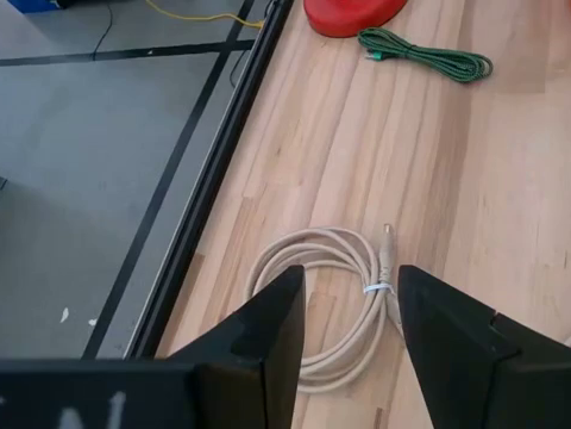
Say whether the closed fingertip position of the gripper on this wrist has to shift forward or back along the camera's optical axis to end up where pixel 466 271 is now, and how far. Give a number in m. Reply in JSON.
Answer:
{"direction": "forward", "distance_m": 0.213}

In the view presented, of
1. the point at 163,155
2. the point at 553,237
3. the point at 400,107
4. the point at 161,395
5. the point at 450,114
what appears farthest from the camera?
the point at 163,155

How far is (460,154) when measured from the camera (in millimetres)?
368

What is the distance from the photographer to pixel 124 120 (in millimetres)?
2171

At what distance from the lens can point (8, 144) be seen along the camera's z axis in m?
2.54

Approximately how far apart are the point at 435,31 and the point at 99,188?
191.9 cm

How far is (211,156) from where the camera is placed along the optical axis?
0.49m

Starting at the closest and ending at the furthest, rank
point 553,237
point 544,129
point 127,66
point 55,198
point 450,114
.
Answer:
1. point 553,237
2. point 544,129
3. point 450,114
4. point 55,198
5. point 127,66

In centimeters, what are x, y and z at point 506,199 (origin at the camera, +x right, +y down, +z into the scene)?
(20.0, -1.4, 33.2)

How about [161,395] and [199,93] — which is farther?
[199,93]

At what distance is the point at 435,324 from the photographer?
7.6 centimetres

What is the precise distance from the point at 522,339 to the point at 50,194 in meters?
2.45

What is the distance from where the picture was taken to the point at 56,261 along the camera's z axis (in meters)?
1.91

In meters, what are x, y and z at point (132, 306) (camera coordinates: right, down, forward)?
(-0.611, 0.372, 1.602)

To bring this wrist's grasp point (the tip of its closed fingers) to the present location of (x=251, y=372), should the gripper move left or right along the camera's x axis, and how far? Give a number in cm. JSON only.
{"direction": "left", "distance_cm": 2.5}

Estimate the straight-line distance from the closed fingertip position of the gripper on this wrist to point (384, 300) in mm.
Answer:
250

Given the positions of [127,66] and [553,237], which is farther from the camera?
[127,66]

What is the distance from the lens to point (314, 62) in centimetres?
50.7

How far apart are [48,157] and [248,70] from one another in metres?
2.21

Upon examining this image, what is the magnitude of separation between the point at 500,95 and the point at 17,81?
3.36 metres

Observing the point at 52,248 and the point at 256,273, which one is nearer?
the point at 256,273

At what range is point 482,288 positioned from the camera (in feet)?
1.02

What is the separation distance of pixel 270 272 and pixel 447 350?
0.34 meters

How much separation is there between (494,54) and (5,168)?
279.1cm

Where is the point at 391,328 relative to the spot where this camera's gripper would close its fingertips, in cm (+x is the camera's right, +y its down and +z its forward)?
(7.4, 8.0, 22.2)

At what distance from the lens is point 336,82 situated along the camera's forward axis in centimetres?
47.7

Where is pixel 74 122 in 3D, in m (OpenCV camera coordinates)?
(-1.229, -0.540, 2.362)
